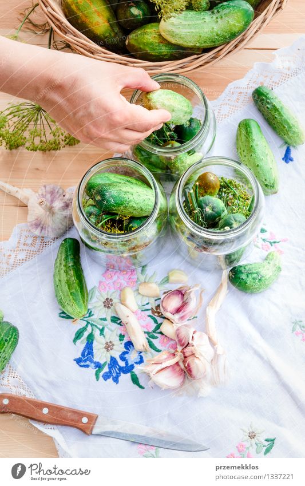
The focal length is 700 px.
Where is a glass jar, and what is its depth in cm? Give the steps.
Pixel: (124, 242)
Opposite edges: (117, 157), (126, 268)
Size in pixels = sqrt((126 - 117)**2 + (268 - 157)**2) = 111 px
Actual size ~ 11.2 cm
Distance from the camera = focal length * actual size / size in pixels = 700 * 11.2 / 111 = 70.6 cm
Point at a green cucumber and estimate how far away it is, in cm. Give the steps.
Pixel: (70, 279)
Opposite edges: (66, 238), (75, 318)
Size in pixels = sqrt((75 - 66)**2 + (318 - 238)**2) = 81 px
Actual size ~ 8.4 cm
Distance from the camera = focal length * actual size / size in pixels = 700 * 8.4 / 81 = 72.6 cm
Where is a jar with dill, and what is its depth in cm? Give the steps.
Pixel: (216, 213)
Opposite edges: (208, 269), (223, 158)
Size in pixels = sqrt((223 - 208)**2 + (269 - 158)**2) = 112 px
Actual size ~ 11.2 cm
Distance from the camera = focal length * actual size / size in pixels = 700 * 11.2 / 112 = 70.0 cm
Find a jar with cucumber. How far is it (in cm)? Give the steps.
Pixel: (121, 213)
Opposite edges: (110, 158), (130, 267)
Size in pixels = sqrt((130 - 110)**2 + (267 - 158)**2) = 111 px
Actual size ~ 11.0 cm
Distance from the camera = focal length * actual size / size in pixels = 700 * 11.0 / 111 = 69.4 cm
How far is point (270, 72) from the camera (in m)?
0.771
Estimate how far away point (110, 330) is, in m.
0.735
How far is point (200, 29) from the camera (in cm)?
70.9
